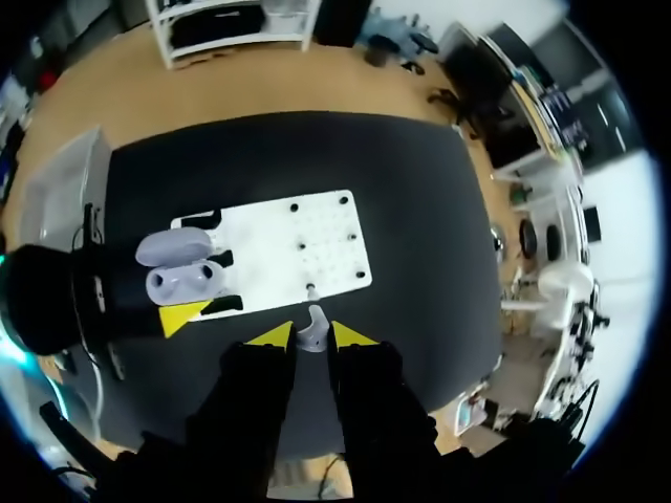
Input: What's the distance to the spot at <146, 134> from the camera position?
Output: I'd say 98 cm.
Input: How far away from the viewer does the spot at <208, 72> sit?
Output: About 112 cm.
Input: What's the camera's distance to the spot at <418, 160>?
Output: Roughly 41 cm.
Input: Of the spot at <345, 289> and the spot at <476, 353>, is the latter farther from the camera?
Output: yes
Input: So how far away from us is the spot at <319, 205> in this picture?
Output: Maybe 35 cm.
